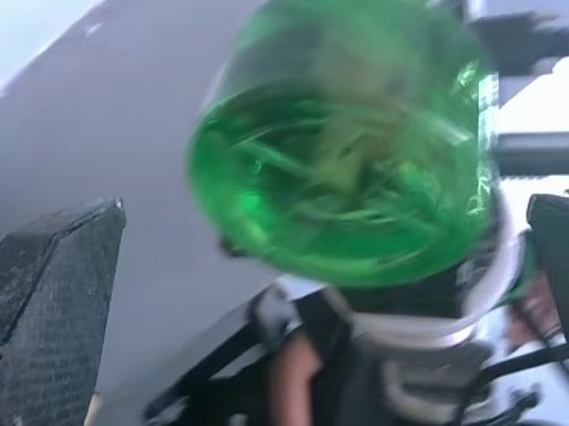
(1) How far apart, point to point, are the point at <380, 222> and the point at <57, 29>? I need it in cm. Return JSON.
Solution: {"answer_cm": 62.4}
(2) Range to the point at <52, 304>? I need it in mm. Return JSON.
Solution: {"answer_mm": 73}
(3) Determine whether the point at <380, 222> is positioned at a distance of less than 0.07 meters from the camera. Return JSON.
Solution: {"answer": false}
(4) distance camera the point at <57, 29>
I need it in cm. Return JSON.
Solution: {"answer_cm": 63.5}
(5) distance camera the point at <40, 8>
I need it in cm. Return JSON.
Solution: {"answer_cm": 55.6}
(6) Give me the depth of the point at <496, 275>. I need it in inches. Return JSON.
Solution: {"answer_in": 7.7}
